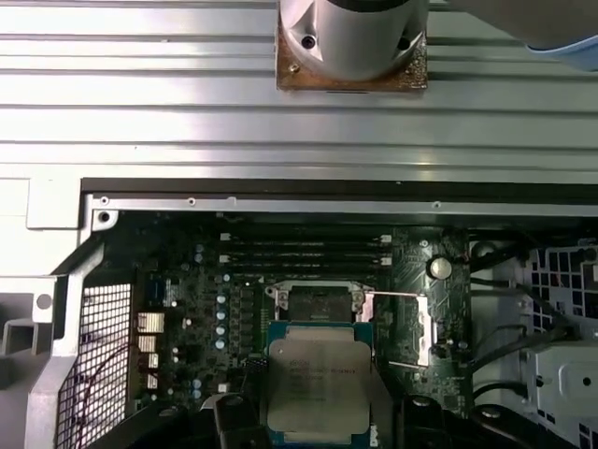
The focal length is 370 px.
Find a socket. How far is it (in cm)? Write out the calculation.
Pixel: (318, 303)
Opposite edges: (272, 299), (364, 302)
Apparent span = sqrt((364 - 272)**2 + (302 - 299)**2) = 92 px
Physical span ~ 8.5 cm
Distance from the camera = focal length * physical span / apparent span = 370 * 8.5 / 92 = 34.2 cm
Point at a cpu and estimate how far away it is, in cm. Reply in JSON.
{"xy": [318, 383], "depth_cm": 15.2}
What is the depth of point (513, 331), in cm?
35.8
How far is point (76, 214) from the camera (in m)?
0.207
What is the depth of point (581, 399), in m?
0.261
